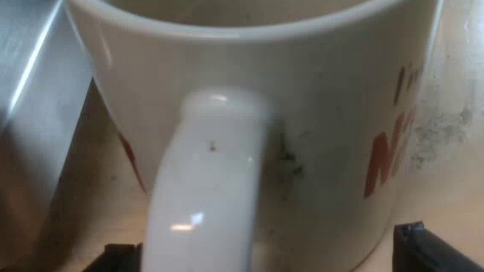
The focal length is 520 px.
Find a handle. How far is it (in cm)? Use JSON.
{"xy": [201, 218], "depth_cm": 7.6}
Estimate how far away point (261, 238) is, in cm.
12.3
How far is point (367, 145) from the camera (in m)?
0.112
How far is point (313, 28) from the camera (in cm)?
8.4
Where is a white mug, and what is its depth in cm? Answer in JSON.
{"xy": [258, 68], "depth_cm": 8.7}
